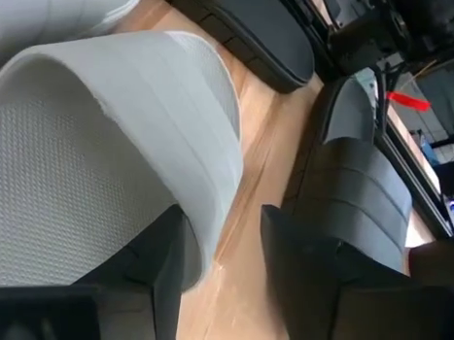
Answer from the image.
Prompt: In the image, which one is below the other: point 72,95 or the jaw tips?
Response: The jaw tips.

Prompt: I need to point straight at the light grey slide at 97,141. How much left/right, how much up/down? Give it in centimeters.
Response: 5.3 centimeters to the left; 1.7 centimeters up.

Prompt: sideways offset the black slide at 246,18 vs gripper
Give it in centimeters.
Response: 2.5 centimeters to the right.

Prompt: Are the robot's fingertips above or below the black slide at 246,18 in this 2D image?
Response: Below.

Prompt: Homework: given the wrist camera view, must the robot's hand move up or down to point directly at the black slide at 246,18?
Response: Up.

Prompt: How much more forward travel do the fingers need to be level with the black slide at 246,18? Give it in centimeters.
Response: 17.5 centimeters.

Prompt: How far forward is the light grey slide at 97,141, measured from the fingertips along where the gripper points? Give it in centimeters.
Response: 3.2 centimeters.

